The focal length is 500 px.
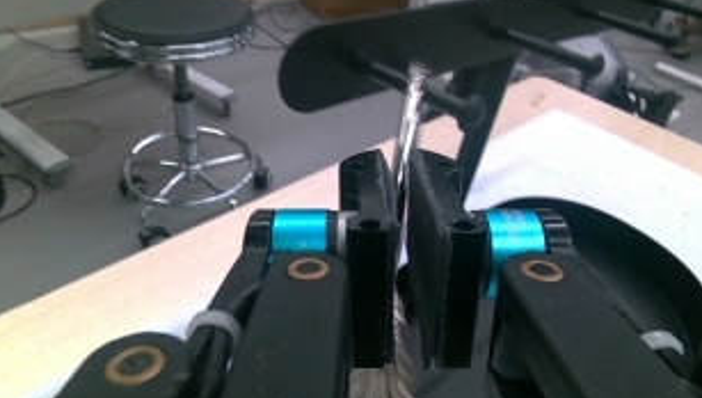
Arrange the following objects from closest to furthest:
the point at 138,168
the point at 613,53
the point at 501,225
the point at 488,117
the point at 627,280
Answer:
the point at 501,225 → the point at 488,117 → the point at 627,280 → the point at 138,168 → the point at 613,53

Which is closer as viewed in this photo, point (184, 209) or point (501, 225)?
point (501, 225)

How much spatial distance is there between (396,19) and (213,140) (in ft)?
4.583

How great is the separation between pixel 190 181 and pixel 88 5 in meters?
0.700

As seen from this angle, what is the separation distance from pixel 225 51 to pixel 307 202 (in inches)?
25.45

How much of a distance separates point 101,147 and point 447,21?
149.9 cm

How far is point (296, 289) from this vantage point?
0.223 feet

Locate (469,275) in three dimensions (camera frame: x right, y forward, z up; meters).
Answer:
(0.020, 0.083, -0.013)

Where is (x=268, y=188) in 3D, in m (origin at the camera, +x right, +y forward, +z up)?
(-0.229, 1.380, 0.029)

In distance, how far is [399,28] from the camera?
14.5 centimetres

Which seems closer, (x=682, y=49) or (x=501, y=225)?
(x=501, y=225)

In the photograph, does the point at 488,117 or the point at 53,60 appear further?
the point at 53,60

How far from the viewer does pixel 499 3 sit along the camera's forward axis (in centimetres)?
17.2

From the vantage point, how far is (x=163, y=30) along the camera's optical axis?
0.885 metres

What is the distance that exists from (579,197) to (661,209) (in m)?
0.070

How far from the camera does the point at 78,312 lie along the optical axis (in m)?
0.290

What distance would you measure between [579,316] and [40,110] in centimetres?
183.3

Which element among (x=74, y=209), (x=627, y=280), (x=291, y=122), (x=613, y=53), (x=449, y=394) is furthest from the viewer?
(x=613, y=53)

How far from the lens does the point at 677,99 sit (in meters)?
1.725

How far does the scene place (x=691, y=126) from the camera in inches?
79.23

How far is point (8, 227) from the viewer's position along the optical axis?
1158mm

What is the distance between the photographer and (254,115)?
1683 millimetres

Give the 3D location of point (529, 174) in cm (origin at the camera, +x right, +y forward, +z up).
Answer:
(16.2, 44.9, 2.2)
